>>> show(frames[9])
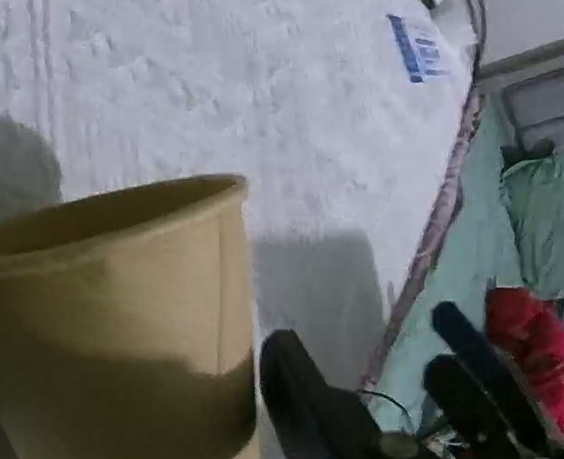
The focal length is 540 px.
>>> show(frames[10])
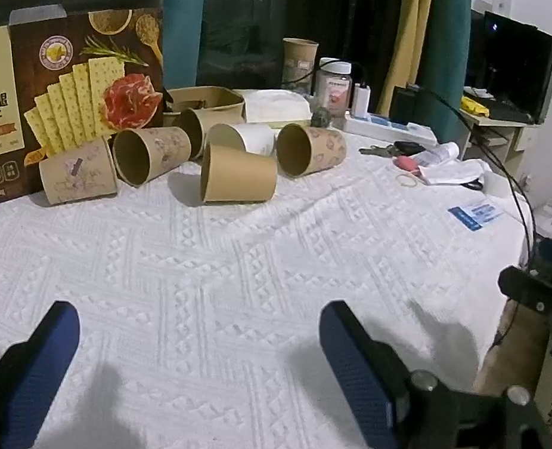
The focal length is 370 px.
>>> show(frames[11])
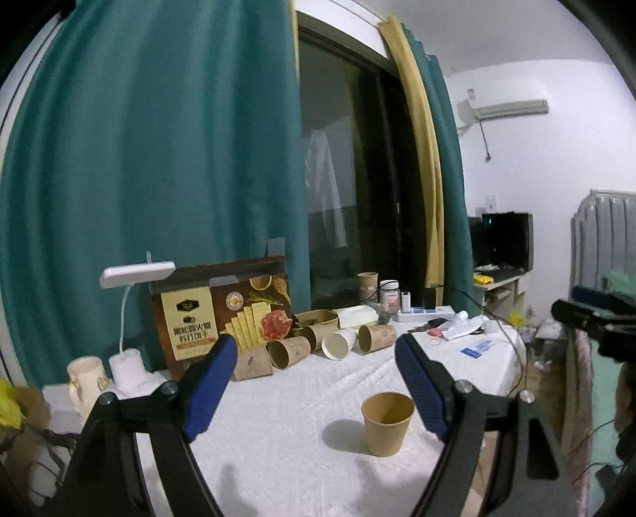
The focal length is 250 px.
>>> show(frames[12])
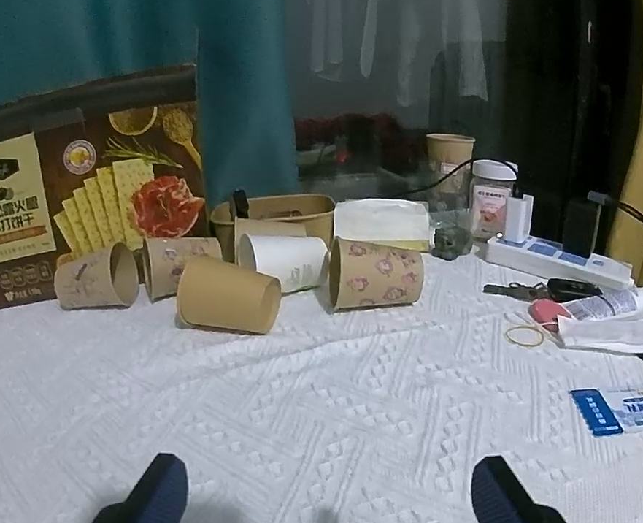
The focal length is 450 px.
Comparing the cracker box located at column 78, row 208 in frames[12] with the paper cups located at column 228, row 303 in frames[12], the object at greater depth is the cracker box.
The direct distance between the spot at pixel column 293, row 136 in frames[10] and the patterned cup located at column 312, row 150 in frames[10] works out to forty-four millimetres.
